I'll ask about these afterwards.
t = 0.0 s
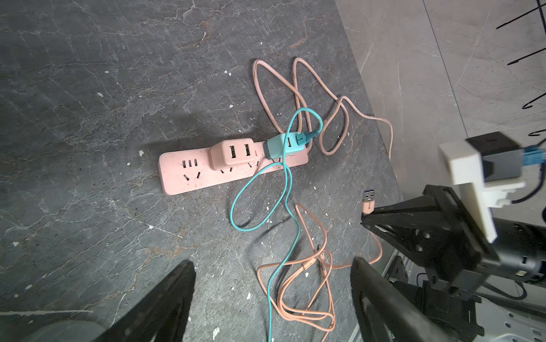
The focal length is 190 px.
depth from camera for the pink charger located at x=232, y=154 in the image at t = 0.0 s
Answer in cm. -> 20.6cm
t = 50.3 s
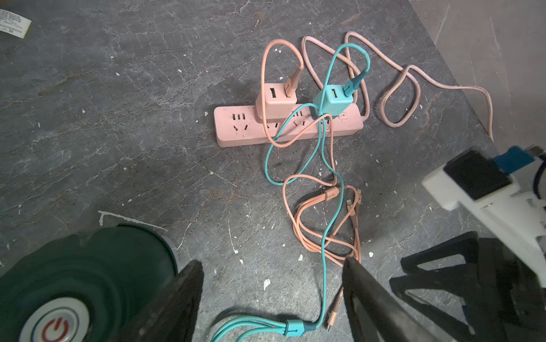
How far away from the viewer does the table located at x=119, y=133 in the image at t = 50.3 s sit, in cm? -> 22.4cm
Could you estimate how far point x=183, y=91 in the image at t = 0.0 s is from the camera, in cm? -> 25.7cm
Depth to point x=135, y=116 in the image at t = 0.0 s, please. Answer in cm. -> 21.9cm
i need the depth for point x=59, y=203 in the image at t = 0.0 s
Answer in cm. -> 17.2cm
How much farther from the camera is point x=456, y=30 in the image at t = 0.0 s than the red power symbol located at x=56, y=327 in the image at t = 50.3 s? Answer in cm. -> 37.7cm
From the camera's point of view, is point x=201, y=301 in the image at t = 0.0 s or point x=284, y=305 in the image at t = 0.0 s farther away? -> Point x=284, y=305 in the image at t = 0.0 s
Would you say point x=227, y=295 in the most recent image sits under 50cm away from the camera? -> Yes
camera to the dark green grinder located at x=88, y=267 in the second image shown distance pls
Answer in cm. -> 10.1cm
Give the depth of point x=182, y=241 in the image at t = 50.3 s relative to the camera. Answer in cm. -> 21.4cm
